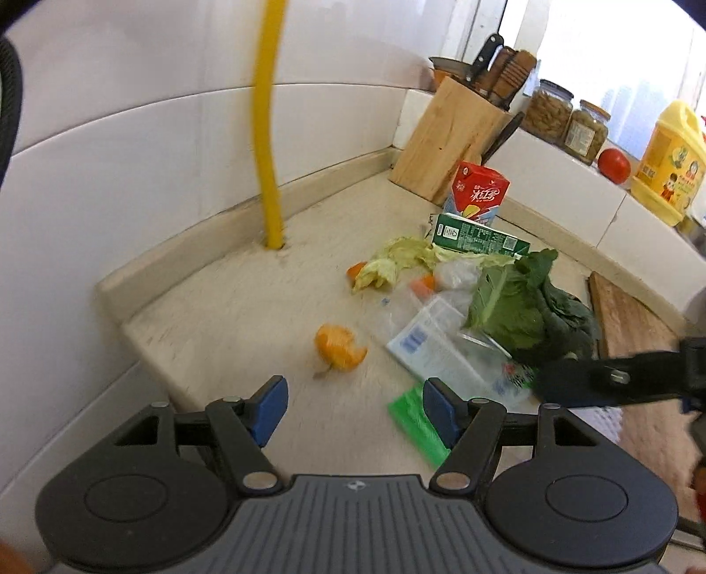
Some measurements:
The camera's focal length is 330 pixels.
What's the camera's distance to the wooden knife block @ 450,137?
About 44 centimeters.
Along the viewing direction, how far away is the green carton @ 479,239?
About 37 centimeters.
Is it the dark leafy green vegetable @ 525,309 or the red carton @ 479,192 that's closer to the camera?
The dark leafy green vegetable.
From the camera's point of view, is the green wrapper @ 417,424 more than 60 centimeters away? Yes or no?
No.
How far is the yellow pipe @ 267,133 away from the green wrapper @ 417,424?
About 29 centimeters.
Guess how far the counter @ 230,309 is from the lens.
About 27 centimeters.
